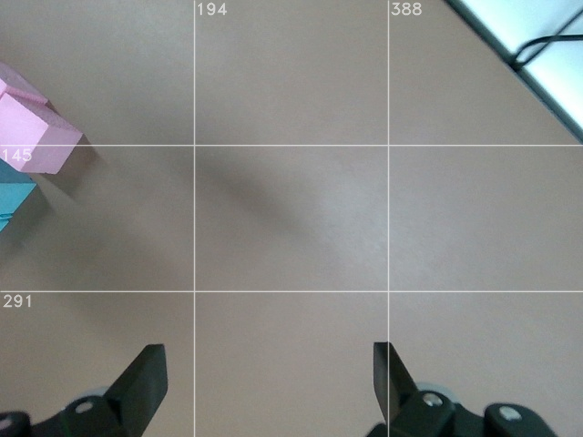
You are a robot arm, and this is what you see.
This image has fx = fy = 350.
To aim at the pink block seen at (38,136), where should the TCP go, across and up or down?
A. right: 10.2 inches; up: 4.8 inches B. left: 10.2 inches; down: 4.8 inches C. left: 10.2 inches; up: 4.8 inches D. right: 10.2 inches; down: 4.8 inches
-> C. left: 10.2 inches; up: 4.8 inches
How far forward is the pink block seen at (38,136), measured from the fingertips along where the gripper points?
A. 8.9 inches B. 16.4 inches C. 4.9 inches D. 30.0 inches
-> A. 8.9 inches
